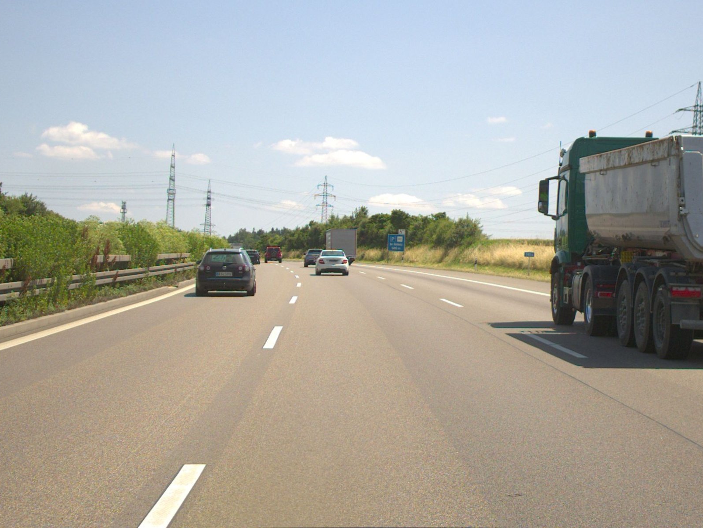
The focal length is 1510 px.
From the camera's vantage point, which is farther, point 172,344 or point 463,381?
point 172,344

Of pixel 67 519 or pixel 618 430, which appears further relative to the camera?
pixel 618 430

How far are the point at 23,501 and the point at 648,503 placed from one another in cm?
371

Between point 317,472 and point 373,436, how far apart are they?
209cm

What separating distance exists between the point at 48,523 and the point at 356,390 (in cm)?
769

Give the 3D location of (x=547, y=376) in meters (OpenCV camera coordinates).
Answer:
(2.29, 1.30, 17.56)

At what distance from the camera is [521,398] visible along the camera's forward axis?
49.2 feet

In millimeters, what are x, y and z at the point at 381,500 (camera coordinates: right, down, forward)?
(181, 1397, 8988)

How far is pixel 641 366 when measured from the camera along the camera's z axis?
19213 millimetres

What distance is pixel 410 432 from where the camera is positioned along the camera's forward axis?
1226 centimetres

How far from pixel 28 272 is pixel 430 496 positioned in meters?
20.5

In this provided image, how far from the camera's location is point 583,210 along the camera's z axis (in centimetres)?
2869

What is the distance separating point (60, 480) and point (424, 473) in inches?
93.4

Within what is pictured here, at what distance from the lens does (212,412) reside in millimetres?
13545

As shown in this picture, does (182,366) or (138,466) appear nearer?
(138,466)

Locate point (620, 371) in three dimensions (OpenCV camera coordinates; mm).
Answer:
(3283, 1298, 18324)

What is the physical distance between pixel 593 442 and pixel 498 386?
451 centimetres

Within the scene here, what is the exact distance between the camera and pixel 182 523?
8.22 meters

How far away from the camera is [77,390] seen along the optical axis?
50.3 ft

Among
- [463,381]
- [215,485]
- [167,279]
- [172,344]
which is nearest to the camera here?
[215,485]

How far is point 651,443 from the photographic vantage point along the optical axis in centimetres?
1167

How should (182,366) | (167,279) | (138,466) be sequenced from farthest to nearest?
1. (167,279)
2. (182,366)
3. (138,466)

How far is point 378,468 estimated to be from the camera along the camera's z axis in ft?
33.6
